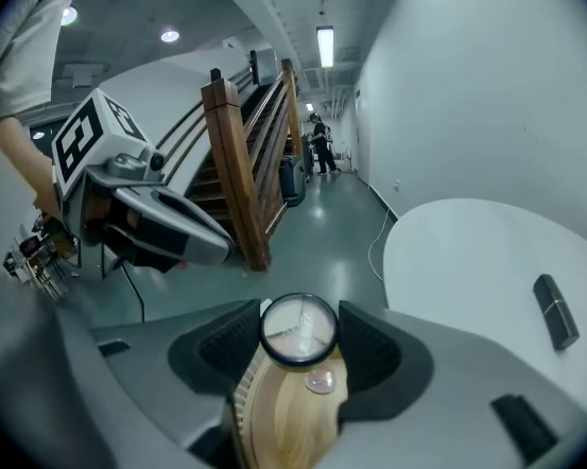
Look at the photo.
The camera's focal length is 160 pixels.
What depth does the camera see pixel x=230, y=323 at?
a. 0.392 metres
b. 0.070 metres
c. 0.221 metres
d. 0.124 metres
b
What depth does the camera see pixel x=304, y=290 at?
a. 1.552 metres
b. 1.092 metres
b
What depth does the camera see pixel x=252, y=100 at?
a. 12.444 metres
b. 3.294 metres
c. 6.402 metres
b
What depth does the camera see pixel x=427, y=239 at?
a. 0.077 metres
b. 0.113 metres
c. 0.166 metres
c
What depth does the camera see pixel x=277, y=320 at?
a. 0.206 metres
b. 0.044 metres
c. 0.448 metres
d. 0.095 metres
d
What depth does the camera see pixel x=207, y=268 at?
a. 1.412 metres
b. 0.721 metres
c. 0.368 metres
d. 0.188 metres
a
